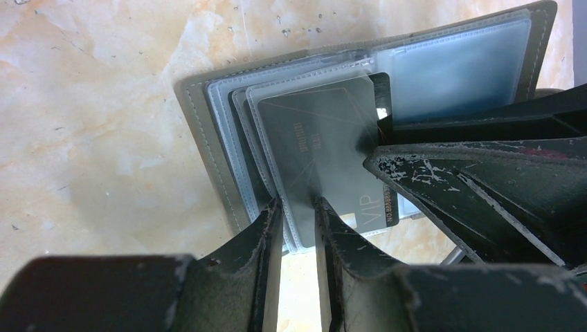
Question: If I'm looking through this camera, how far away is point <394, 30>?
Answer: approx. 19.3 cm

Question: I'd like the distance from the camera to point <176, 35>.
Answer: approx. 12.7 cm

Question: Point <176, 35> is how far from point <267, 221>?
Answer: approx. 8.8 cm

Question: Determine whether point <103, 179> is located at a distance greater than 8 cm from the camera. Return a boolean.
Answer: true

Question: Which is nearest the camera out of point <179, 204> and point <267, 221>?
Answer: point <267, 221>

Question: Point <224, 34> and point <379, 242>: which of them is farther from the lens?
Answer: point <379, 242>

